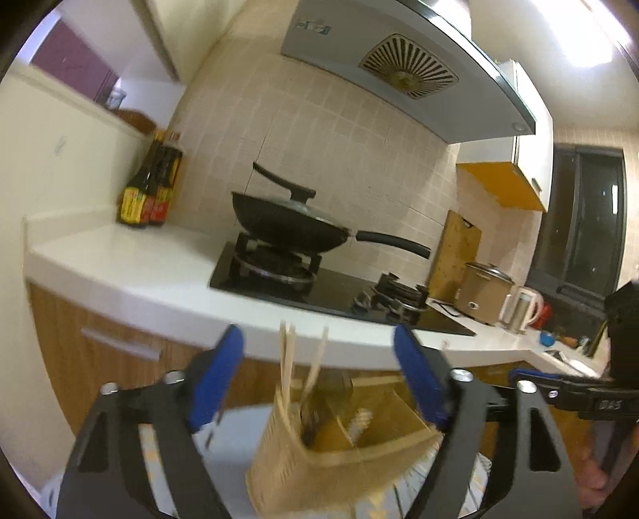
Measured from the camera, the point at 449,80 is fifty-eight centimetres away.
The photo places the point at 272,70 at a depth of seventy-two centimetres.
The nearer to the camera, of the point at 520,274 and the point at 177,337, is the point at 177,337.
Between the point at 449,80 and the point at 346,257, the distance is eighty-one centimetres.
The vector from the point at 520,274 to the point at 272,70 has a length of one hundred seventy-two centimetres.
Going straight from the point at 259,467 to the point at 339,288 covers fifty-two centimetres.
